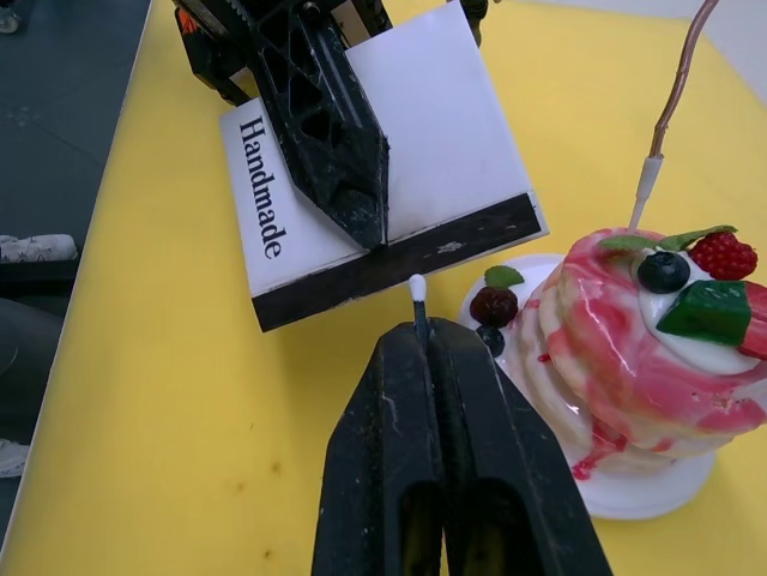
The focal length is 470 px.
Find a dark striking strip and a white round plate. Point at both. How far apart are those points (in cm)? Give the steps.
Dark striking strip: at (509, 221), depth ≈ 12.0 cm
White round plate: at (616, 497), depth ≈ 17.8 cm
Offset across the image ≈ 11.2 cm
Depth offset = 17.8 − 12.0 = 5.8 cm
Total distance = √(offset across the image² + depth offset²) = √(11.2² + 5.8²) = 12.6 cm
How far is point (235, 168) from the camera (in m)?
0.14
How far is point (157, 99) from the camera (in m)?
0.26
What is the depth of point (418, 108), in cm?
13.2
